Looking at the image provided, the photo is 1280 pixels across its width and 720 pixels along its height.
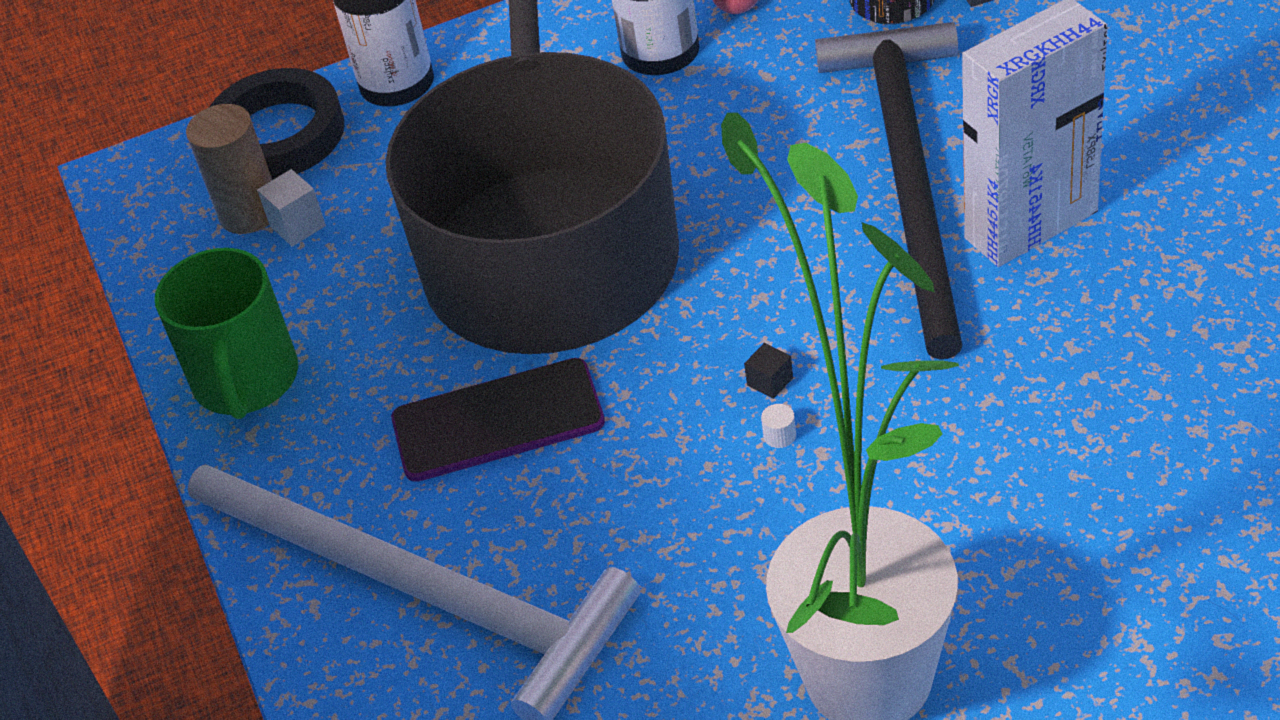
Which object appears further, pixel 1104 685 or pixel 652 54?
pixel 652 54

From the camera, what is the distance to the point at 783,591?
118.8 cm

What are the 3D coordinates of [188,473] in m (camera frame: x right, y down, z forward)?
(-0.315, 0.079, 1.440)

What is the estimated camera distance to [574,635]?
127.4cm

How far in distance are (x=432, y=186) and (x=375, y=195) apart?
0.271 feet

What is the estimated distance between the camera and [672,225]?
4.891 feet

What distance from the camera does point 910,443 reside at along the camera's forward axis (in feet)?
3.473

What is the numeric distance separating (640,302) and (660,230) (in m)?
0.055

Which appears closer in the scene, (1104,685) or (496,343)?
(1104,685)

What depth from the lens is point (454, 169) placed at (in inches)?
61.47

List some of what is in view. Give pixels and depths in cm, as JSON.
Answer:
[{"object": "box", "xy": [1033, 130], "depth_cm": 140.0}, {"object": "phone", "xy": [496, 419], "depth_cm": 142.7}]

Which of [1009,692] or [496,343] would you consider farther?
[496,343]

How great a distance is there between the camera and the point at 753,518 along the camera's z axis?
1351mm

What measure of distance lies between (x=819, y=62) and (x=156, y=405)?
22.66 inches

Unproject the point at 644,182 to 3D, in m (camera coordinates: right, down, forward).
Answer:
(0.003, -0.122, 1.413)

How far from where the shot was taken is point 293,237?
5.182 ft

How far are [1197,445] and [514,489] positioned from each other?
1.484 feet

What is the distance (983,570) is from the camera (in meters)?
1.301
